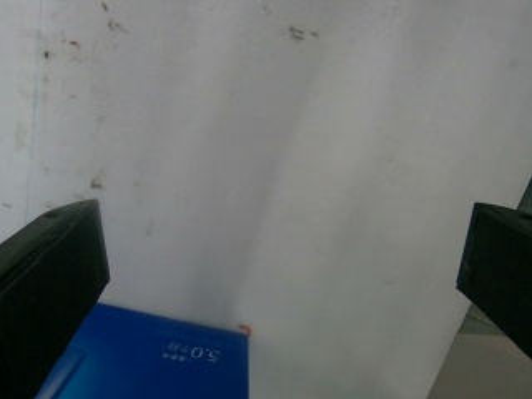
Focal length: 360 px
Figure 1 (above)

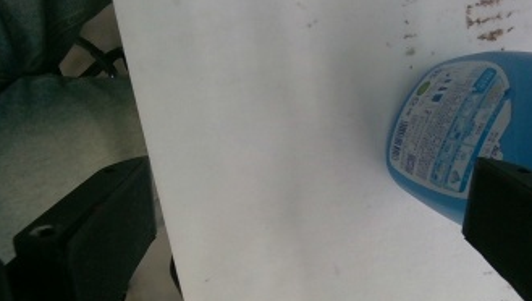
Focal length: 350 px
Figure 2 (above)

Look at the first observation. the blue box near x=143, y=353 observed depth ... 19.8 cm.
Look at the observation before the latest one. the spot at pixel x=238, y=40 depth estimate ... 19.3 cm.
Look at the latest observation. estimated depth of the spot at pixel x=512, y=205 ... 8.0 cm.
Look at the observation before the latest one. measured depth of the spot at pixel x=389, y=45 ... 19.9 cm.
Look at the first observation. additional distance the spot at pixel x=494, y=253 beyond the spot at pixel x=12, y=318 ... 2.6 cm.
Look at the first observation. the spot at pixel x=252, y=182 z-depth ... 21.4 cm.
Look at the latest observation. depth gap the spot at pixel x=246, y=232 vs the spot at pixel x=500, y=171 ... 16.4 cm.
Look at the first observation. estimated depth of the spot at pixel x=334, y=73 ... 20.1 cm.
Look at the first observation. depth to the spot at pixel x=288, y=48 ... 19.6 cm.
